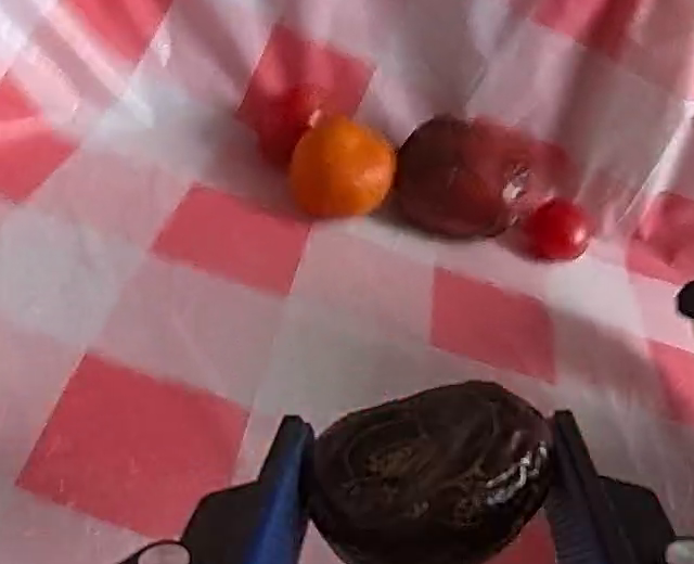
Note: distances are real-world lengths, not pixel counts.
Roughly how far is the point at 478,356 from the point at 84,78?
0.711ft

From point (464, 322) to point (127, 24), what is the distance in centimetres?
21.6

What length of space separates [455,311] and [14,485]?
0.185 metres

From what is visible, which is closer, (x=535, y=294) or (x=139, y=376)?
(x=139, y=376)

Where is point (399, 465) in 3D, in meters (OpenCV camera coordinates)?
(0.008, 0.029, 0.103)

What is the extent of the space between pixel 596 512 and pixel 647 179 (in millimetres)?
288

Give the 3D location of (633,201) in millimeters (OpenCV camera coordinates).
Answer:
(154, -44, 336)

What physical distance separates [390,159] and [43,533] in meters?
0.206

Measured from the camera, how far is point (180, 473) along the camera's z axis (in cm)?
18.0

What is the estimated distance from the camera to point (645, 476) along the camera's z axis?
0.229 metres

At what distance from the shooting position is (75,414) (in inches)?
7.18

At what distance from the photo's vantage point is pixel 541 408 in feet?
0.803

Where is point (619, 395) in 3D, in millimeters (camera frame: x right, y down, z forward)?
(115, 49, 265)

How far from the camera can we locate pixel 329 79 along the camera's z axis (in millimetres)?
321

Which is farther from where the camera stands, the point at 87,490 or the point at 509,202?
the point at 509,202

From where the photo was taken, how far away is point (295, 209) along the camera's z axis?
29.9 cm

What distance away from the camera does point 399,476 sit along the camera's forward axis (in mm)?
101

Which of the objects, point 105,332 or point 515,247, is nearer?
point 105,332

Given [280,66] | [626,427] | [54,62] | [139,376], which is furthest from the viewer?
[280,66]

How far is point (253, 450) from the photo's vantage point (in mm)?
194

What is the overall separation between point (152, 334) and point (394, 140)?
173 millimetres

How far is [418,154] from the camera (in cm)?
29.8

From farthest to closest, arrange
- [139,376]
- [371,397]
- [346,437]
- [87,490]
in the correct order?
[371,397] > [139,376] > [87,490] > [346,437]
